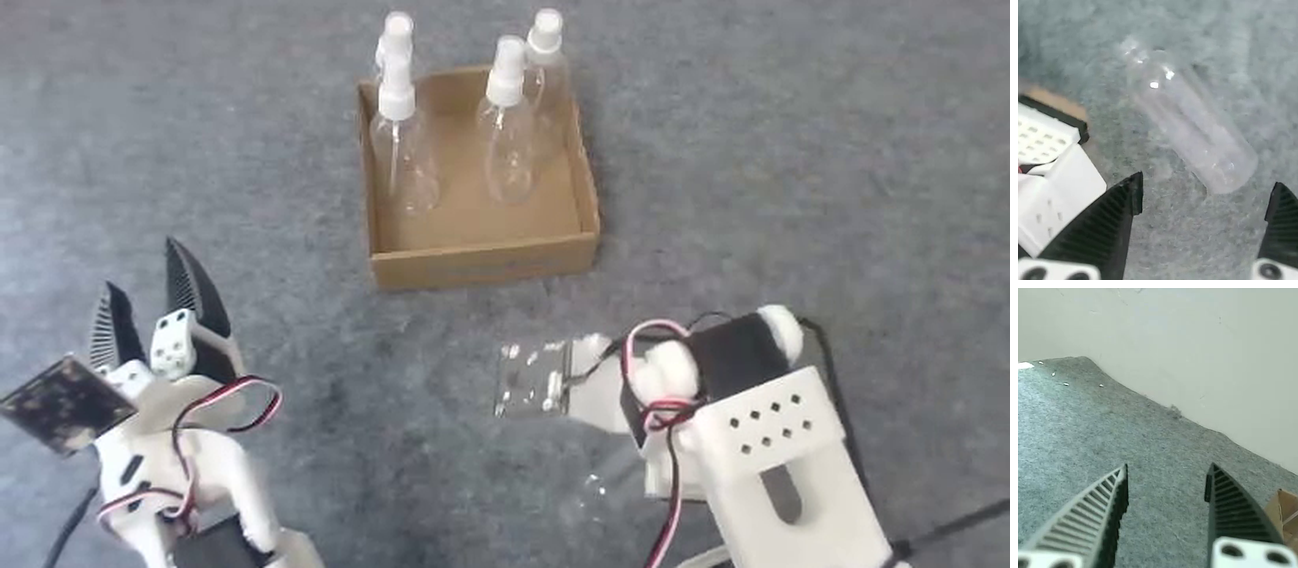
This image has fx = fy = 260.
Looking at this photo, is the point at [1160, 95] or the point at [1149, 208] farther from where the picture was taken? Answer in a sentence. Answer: The point at [1149, 208] is deeper.
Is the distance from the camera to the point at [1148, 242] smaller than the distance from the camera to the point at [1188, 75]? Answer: No.
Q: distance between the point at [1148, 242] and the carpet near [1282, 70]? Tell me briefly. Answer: Roughly 7 in.
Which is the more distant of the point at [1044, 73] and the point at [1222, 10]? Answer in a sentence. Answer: That's the point at [1044, 73].
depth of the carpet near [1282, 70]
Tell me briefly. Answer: About 7 in from the camera.
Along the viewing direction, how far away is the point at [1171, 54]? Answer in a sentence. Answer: The depth is 7 in.
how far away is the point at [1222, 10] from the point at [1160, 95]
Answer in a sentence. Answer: I get 3 in.
